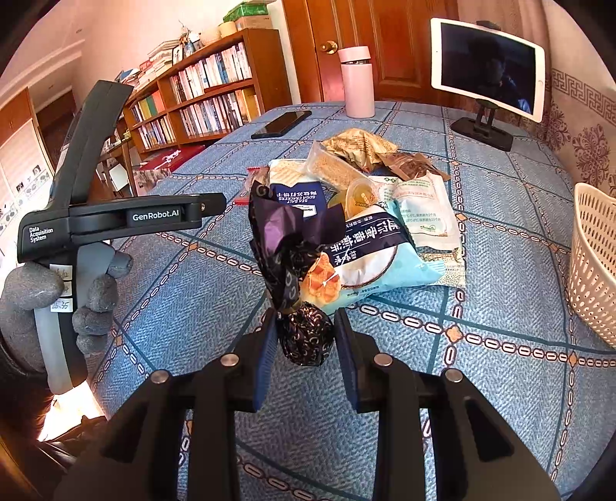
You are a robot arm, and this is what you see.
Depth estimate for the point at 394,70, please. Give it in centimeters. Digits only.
73.2
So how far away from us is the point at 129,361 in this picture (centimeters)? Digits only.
14.6
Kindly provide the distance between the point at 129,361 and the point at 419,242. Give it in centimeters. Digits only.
26.2
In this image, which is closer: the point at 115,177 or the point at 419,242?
point at 419,242
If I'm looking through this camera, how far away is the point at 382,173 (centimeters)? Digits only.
26.6
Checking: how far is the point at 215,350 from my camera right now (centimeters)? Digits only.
15.0
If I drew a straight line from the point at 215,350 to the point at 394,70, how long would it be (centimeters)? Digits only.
112.2
